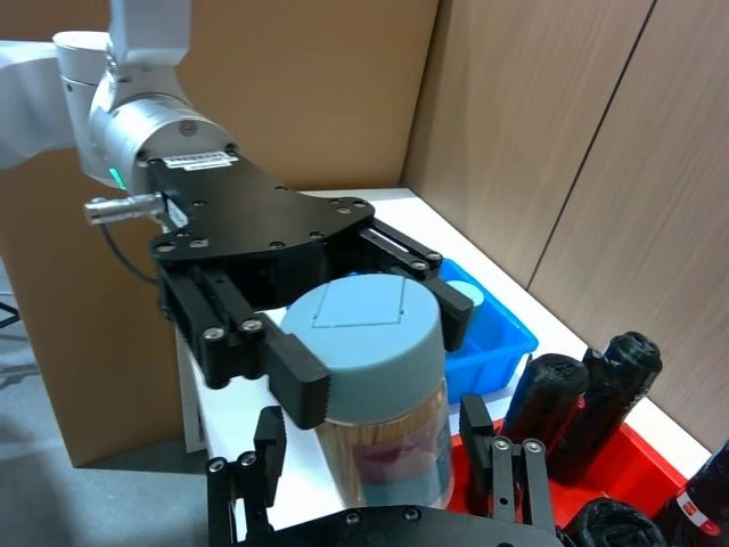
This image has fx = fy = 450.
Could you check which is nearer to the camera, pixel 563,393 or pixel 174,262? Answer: pixel 174,262
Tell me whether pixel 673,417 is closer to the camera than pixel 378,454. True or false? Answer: false
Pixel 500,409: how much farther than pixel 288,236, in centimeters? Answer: 33 cm
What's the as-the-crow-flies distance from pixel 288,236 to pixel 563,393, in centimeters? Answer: 23 cm
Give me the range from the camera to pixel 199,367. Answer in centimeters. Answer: 13 cm
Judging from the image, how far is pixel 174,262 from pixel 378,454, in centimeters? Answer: 8 cm
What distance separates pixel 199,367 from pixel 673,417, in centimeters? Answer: 58 cm
